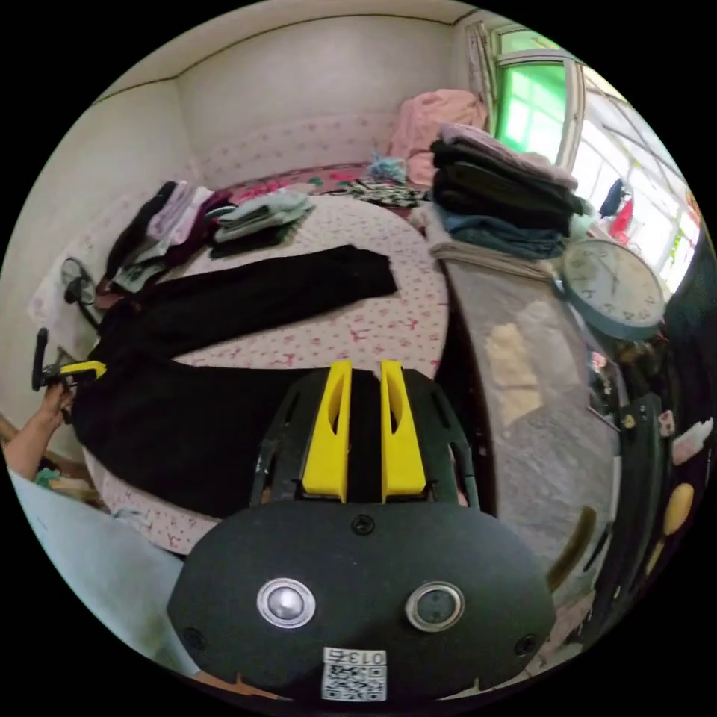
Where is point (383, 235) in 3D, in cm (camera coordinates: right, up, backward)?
(6.4, 35.1, -51.1)

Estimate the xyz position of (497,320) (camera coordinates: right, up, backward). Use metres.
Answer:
(0.240, 0.075, -0.315)

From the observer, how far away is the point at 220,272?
16.72 inches

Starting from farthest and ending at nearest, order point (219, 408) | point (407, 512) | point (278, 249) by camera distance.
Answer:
1. point (278, 249)
2. point (219, 408)
3. point (407, 512)

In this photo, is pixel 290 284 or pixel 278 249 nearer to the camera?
pixel 290 284

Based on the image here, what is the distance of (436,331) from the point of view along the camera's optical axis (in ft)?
1.11

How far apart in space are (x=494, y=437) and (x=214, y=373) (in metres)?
0.43

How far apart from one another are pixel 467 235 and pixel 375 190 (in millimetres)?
845

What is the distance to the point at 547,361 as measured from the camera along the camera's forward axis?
10.66 inches

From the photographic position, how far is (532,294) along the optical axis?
1.154ft

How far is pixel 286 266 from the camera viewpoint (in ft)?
1.30

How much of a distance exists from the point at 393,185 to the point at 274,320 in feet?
3.77

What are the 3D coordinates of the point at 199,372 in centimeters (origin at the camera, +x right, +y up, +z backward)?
(-28.7, -1.5, -30.7)

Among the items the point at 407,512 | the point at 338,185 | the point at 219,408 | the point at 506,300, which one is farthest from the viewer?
the point at 338,185

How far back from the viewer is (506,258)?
14.49 inches

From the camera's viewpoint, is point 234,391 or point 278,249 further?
point 278,249

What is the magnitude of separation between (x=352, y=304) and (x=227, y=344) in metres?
0.25

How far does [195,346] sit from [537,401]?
0.61 m

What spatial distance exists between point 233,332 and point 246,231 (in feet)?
1.13

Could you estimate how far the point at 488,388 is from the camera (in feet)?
0.84

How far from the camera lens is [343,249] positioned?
413mm

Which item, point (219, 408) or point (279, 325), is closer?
point (219, 408)

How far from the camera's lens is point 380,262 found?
0.40 metres
